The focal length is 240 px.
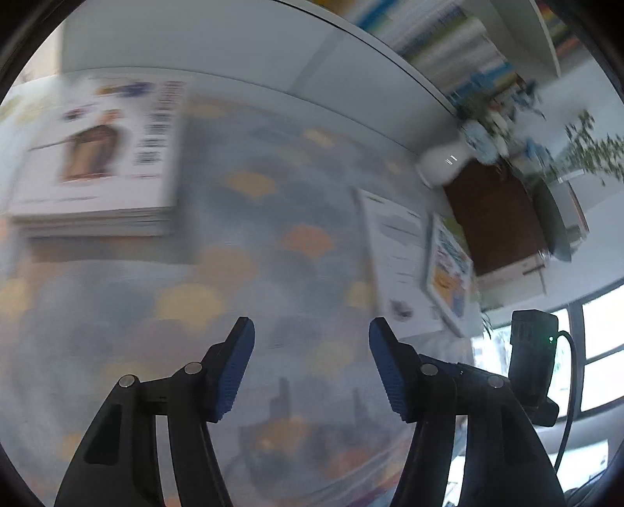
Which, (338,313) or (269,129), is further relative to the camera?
(269,129)

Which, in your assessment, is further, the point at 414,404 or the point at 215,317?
the point at 215,317

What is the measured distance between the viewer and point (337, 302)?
0.259m

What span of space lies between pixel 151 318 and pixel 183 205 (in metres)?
0.108

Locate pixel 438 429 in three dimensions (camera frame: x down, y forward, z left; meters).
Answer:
(0.046, 0.046, -0.035)

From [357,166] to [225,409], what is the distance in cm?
39.3

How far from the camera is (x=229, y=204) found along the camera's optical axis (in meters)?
0.230

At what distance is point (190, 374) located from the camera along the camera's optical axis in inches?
2.71

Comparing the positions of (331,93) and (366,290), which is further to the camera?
(331,93)

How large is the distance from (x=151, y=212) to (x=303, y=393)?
205 millimetres

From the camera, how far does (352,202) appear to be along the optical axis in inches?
13.17

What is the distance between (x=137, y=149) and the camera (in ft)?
0.503

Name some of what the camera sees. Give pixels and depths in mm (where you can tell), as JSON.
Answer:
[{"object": "patterned tablecloth", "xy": [242, 273], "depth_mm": 214}, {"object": "white vase", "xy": [445, 164], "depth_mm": 469}, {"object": "colourful book", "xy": [449, 269], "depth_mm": 409}, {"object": "white book", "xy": [398, 265], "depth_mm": 340}, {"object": "brown box", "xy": [495, 218], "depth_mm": 481}, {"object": "leafy plant", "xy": [589, 152]}]

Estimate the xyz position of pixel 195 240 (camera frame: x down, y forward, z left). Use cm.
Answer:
(-1.8, 19.9, 10.3)

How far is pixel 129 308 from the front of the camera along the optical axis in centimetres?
14.9

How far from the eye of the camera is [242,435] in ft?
0.523

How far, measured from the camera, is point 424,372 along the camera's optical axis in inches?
2.79

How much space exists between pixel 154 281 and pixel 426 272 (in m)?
0.389
